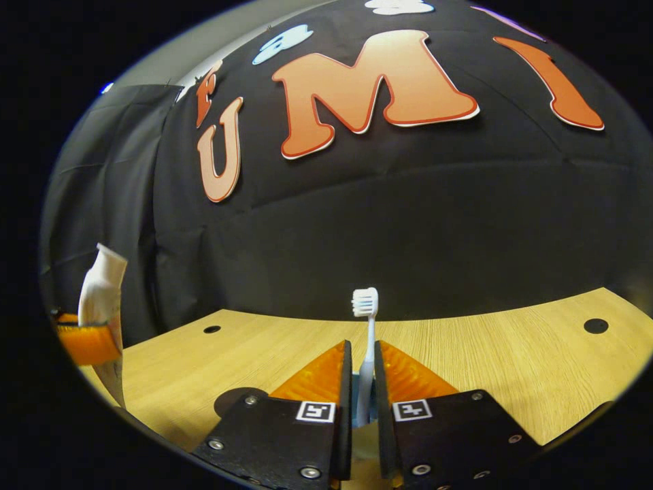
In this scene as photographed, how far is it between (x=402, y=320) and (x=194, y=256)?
0.67 meters

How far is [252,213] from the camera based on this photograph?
0.47 m

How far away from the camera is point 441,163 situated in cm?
25.9

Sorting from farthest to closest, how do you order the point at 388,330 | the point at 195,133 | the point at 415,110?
the point at 195,133, the point at 388,330, the point at 415,110

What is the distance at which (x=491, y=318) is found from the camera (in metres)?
0.26

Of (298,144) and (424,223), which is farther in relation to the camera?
(298,144)

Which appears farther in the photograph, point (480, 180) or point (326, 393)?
point (480, 180)

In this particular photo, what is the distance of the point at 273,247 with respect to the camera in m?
0.46

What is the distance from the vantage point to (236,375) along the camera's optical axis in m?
0.27

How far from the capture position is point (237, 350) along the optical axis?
35.3 cm

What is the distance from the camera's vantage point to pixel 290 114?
0.35m

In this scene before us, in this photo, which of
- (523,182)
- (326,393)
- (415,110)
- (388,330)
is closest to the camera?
(326,393)

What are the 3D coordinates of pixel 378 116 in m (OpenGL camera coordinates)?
(0.072, 0.229, -0.277)

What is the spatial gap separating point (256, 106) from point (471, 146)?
0.45 m

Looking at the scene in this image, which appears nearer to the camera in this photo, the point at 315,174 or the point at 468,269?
the point at 468,269

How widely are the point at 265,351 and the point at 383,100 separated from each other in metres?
0.52

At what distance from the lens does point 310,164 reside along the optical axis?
0.36 m

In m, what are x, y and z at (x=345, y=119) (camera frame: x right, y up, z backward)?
(0.023, 0.235, -0.304)

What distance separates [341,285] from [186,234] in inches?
22.97

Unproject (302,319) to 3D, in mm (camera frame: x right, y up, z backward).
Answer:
(-60, -195, -480)

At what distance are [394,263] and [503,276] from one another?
185mm

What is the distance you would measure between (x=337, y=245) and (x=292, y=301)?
19.9cm

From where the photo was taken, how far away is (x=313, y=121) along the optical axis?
332mm
